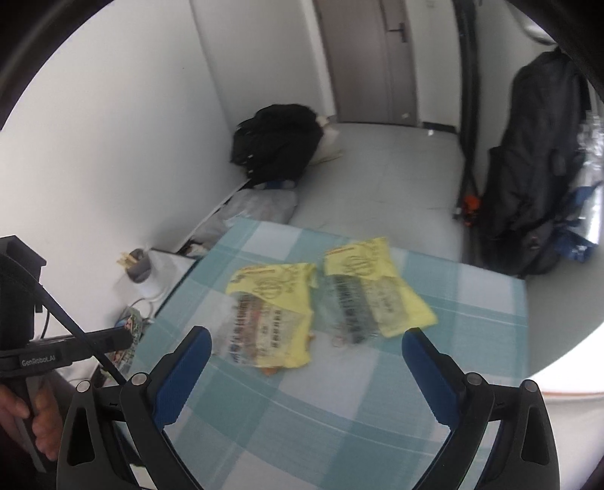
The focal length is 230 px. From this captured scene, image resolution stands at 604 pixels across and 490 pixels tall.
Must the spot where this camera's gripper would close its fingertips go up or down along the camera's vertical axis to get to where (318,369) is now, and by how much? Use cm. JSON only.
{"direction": "down", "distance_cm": 6.4}

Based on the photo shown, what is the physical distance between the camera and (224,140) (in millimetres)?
1052

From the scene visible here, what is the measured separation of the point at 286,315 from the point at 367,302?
80 mm

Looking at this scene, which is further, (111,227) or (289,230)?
(111,227)

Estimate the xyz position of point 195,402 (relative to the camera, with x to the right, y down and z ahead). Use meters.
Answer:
(-0.119, 0.149, 0.193)

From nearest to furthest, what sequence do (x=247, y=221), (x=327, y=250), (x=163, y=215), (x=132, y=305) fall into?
(x=327, y=250), (x=247, y=221), (x=132, y=305), (x=163, y=215)

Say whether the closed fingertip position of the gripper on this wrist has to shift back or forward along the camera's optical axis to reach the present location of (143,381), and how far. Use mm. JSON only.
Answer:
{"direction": "back", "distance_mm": 69}

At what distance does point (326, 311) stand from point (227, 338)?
115 mm

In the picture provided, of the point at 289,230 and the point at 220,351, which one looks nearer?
the point at 220,351

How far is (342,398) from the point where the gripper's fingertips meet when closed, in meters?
0.10

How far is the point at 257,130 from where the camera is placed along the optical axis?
960 millimetres

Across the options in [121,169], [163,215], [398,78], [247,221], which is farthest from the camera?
[398,78]

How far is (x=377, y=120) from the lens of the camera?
195.2 cm

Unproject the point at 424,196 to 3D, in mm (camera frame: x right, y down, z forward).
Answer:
(587, -333, 1033)

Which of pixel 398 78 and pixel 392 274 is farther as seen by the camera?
pixel 398 78

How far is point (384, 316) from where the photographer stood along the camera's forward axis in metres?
0.21

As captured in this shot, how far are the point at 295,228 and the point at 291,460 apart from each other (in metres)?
0.29

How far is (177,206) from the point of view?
921 mm

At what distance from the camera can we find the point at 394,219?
3.130 feet

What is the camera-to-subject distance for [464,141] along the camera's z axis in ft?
4.67

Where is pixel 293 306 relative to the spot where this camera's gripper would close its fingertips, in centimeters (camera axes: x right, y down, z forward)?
(-1.5, 0.7, 9.8)

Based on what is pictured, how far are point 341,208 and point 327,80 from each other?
5.580ft

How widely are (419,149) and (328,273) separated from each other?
5.374 ft

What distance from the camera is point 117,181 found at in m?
0.63

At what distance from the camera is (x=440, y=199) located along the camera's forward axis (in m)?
0.99

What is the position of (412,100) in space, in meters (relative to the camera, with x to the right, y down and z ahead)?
(0.976, -1.511, 1.620)

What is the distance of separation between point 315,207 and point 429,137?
1.36m
